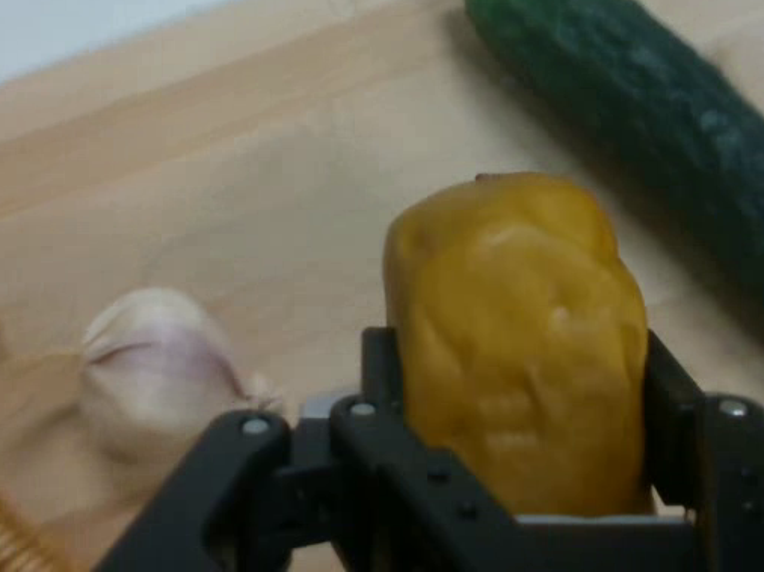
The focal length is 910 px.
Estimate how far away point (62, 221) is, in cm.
30.0
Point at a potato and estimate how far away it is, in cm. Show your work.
Location: (520, 337)
Edges: (399, 348), (647, 342)
Span in pixels = sqrt((647 - 399)^2 + (348 - 342)^2) = 248 px
Actual span ≈ 4.1 cm
Distance = focal length * actual span / span in pixels = 910 * 4.1 / 248 = 15.0 cm
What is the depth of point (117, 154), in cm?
30.3
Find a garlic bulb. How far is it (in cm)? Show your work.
Location: (160, 365)
Edges: (80, 407), (229, 341)
Span in pixels = sqrt((229 - 80)^2 + (407 - 341)^2) = 163 px
Actual span ≈ 4.6 cm
Distance = focal length * actual span / span in pixels = 910 * 4.6 / 163 = 25.7 cm
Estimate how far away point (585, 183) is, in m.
0.296
